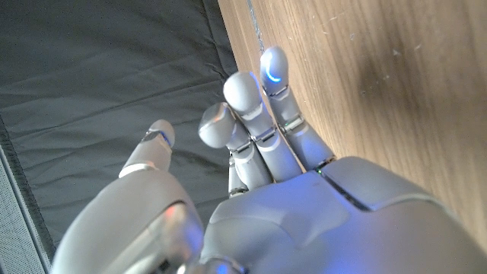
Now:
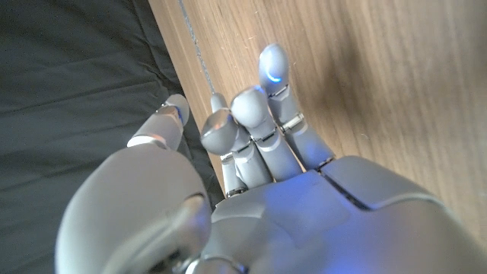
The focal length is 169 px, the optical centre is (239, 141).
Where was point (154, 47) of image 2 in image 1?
[220, 47]
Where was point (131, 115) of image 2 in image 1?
[196, 112]
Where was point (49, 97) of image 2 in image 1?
[139, 95]
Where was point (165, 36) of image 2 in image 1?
[230, 35]
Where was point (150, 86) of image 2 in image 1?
[214, 85]
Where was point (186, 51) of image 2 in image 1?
[248, 47]
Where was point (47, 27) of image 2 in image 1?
[141, 38]
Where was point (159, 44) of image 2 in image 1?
[224, 44]
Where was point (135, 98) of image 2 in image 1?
[201, 96]
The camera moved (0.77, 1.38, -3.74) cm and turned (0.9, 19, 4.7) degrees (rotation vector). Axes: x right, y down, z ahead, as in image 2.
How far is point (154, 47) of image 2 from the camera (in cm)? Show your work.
In image 1: (220, 47)
Lens distortion: small, but non-square pixels can throw off triangulation
Depth ~ 58.1 cm
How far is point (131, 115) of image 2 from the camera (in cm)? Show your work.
In image 1: (196, 112)
Lens distortion: small
With the camera's turn undone = (196, 112) rotated by (-0.9, -19, -4.7) degrees = (126, 117)
Disparity in x = 126 - 131 = -5 px, too small to triangulate
Depth ~ 56.0 cm
